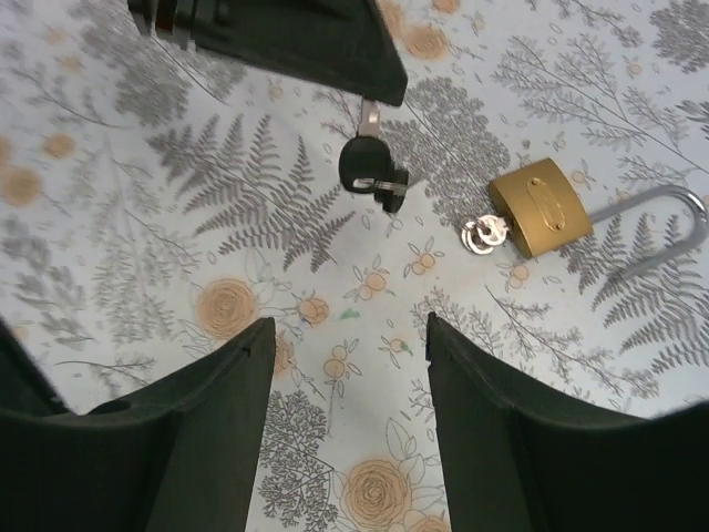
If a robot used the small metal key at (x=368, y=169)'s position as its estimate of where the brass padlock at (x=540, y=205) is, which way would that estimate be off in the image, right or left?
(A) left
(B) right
A
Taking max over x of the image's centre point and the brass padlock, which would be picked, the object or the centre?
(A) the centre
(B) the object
B
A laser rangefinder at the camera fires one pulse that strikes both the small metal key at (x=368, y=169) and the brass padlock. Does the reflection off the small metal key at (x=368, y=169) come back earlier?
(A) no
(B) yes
B
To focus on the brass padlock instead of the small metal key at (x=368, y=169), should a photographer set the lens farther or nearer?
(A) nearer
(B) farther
B
